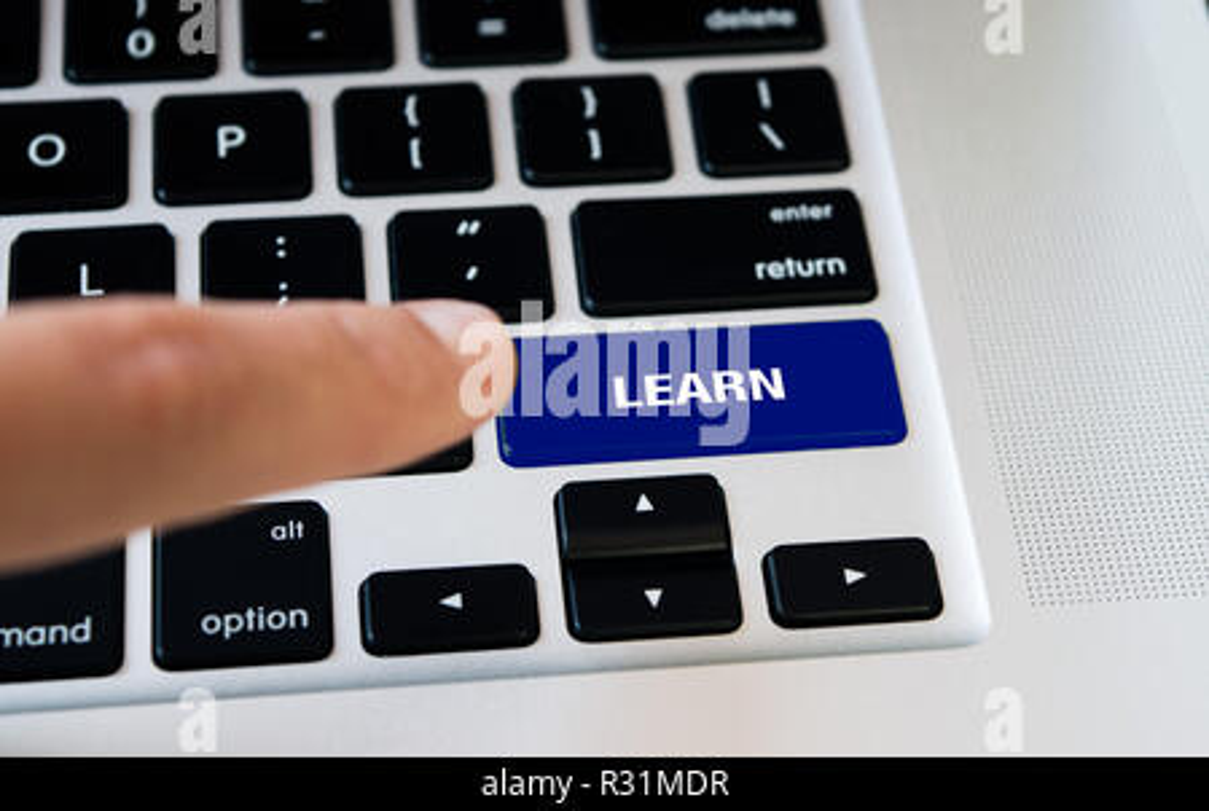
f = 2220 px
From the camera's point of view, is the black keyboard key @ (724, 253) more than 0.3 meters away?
no
